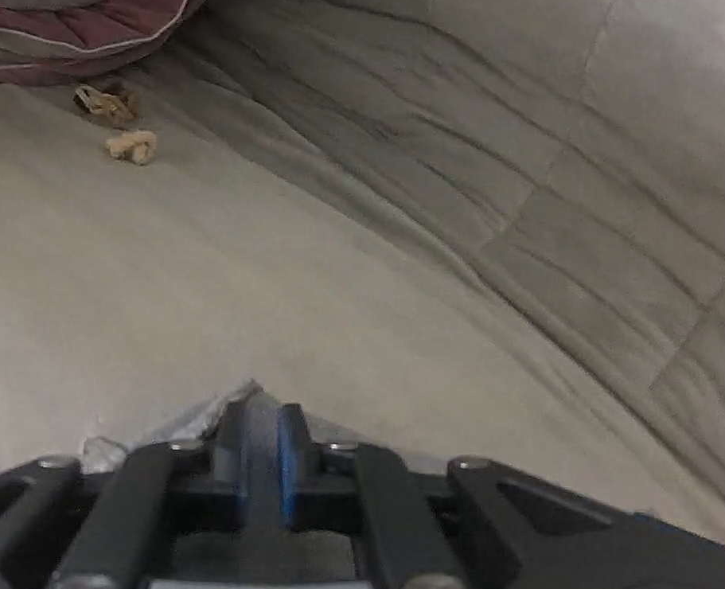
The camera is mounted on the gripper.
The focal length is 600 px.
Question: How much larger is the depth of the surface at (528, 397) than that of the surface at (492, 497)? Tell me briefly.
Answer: Roughly 7.8 in farther from the camera.

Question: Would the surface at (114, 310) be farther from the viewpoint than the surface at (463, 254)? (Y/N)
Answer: N

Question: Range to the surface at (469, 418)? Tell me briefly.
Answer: About 10.1 in from the camera.

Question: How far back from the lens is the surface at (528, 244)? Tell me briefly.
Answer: The depth is 14.4 in.

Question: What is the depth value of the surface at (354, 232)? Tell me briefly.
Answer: Looks like 14.4 in.

